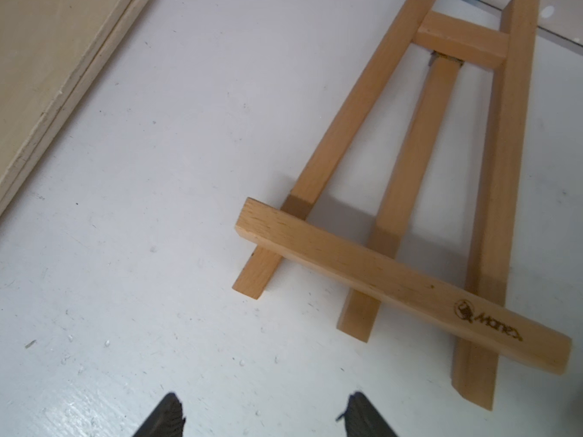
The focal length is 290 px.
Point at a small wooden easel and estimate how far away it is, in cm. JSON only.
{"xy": [411, 274], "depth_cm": 16.2}
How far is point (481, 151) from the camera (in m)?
0.225
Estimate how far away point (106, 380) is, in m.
0.202
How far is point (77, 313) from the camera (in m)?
0.211
